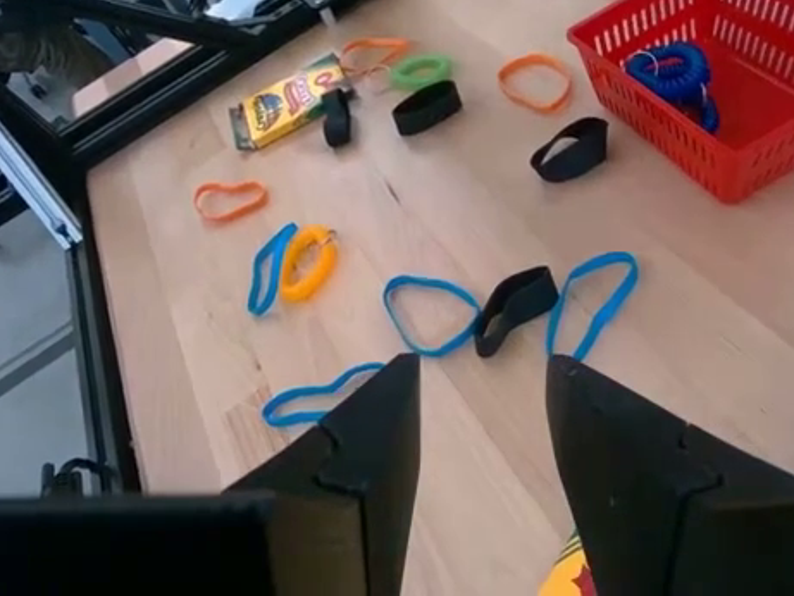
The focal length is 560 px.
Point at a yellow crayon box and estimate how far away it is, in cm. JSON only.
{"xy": [281, 107], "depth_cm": 49.8}
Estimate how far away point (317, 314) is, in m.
0.36
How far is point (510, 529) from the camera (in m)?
0.26
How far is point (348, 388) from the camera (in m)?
0.33
